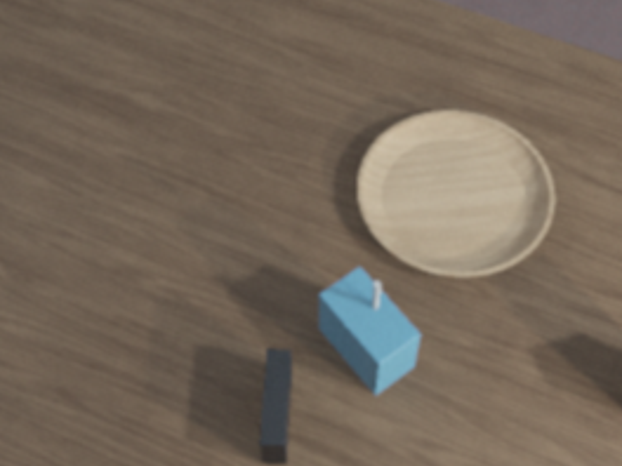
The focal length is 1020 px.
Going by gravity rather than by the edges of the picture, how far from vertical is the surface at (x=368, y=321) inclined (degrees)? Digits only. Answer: 89
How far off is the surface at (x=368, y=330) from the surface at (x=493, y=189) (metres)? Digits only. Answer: 0.259
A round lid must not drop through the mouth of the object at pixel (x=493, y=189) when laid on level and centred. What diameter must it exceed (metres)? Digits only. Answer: 0.202
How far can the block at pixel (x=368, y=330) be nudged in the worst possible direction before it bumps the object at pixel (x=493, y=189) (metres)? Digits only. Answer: 0.059
